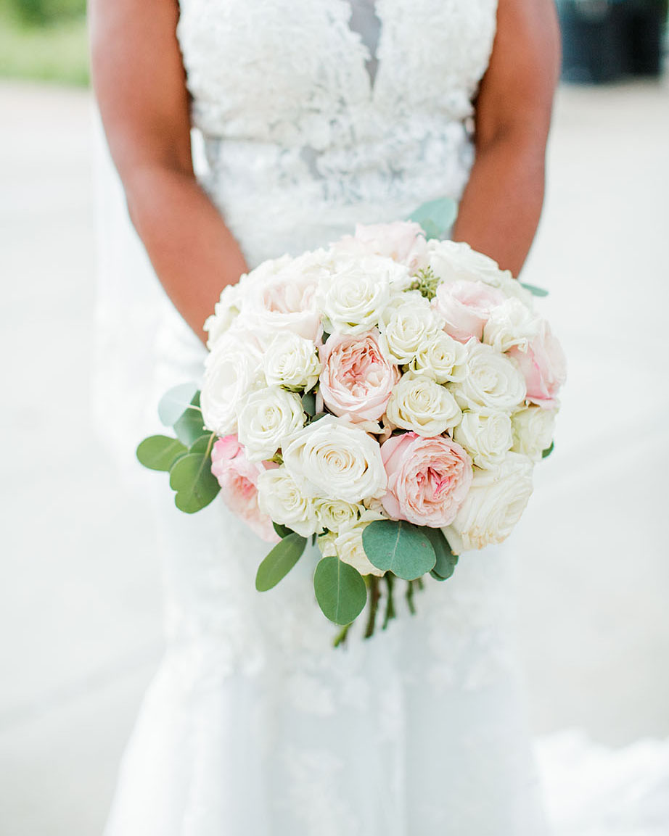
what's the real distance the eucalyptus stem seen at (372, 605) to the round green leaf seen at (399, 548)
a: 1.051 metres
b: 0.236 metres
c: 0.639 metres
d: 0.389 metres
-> b
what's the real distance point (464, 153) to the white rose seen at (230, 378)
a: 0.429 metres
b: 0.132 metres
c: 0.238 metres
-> a
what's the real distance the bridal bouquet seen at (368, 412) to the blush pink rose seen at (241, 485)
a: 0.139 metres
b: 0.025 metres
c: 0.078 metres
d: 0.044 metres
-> a
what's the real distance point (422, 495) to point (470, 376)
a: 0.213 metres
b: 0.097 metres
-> b
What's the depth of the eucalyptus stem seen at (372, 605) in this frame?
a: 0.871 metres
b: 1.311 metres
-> b
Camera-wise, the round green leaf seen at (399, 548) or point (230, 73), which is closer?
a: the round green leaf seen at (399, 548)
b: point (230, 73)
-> a
